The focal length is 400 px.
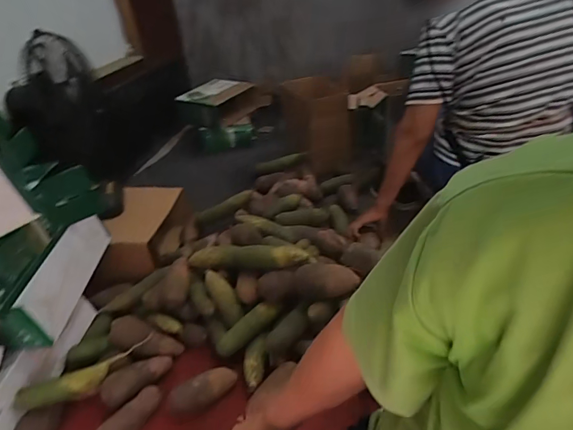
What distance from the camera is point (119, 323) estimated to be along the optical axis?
99.8 centimetres

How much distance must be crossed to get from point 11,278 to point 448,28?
1091 mm

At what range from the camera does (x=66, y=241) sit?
37.73 inches

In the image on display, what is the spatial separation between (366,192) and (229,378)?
0.964m

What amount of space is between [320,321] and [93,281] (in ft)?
2.316

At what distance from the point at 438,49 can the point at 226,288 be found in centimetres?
79.3

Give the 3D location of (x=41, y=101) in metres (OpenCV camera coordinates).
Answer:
(-0.734, -0.339, 1.195)

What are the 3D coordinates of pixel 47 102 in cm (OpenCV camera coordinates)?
(-72.4, -33.8, 120.5)

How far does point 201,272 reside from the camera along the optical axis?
3.680 feet

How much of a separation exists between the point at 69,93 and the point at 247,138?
1074 mm

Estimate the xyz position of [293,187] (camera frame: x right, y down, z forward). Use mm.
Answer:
(30, -110, 1624)

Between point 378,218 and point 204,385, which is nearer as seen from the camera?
point 204,385

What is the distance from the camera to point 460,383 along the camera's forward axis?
247 mm

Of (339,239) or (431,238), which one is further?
(339,239)

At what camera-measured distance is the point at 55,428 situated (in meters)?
0.858

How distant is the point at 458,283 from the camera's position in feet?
0.680

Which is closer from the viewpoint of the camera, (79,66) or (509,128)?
(509,128)

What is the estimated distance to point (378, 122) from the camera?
1615 mm

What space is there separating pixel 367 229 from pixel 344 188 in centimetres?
45.5

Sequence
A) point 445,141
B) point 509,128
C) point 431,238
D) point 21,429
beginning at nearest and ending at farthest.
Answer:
point 431,238
point 21,429
point 509,128
point 445,141

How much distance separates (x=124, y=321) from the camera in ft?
3.292

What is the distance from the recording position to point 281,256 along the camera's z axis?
100.6 centimetres

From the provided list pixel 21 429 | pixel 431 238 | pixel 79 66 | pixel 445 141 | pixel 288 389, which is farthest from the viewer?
pixel 79 66
